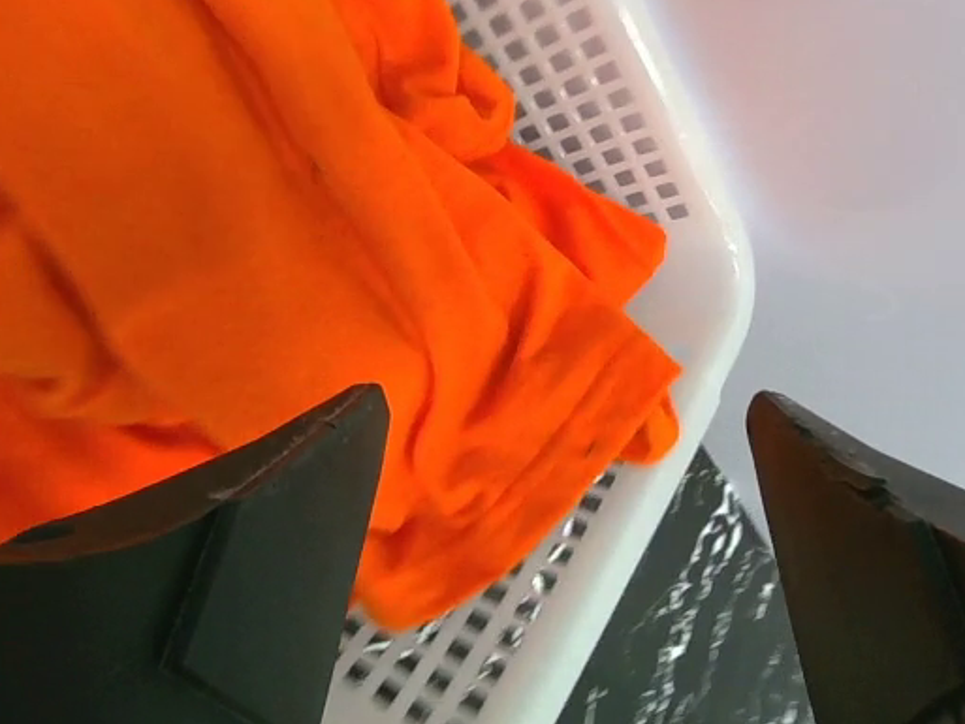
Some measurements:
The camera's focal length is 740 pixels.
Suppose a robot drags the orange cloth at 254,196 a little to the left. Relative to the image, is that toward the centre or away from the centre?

away from the centre

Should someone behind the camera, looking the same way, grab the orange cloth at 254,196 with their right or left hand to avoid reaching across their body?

left

